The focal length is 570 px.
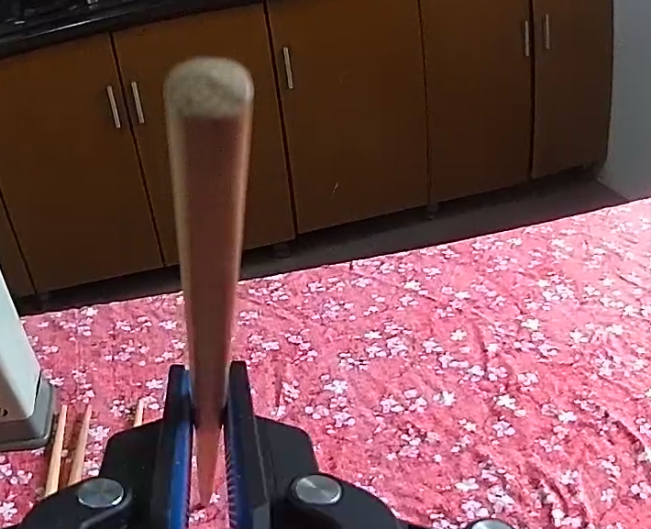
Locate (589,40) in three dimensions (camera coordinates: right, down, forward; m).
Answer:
(0.882, -0.687, 1.584)

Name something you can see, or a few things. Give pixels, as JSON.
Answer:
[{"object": "reddish-brown wooden chopstick", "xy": [210, 232]}]

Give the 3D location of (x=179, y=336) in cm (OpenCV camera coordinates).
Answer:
(-10.0, 5.0, 38.1)

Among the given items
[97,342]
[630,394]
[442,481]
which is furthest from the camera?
[97,342]

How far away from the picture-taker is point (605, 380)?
1.062 feet

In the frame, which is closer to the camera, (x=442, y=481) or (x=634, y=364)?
(x=442, y=481)

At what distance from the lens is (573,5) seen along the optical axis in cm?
150.6

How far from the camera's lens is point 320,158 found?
151.7 centimetres

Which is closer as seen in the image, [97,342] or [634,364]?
[634,364]

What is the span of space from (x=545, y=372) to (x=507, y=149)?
1.492 m

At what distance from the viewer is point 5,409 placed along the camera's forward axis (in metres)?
0.278

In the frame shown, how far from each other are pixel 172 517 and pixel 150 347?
313 millimetres

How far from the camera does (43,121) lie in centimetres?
121.9

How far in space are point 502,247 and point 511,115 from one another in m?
1.323

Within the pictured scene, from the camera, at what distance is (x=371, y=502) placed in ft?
0.259

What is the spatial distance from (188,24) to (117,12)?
0.562 feet

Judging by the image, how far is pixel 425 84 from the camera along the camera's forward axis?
1.500m

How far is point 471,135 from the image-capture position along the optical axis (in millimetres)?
1628
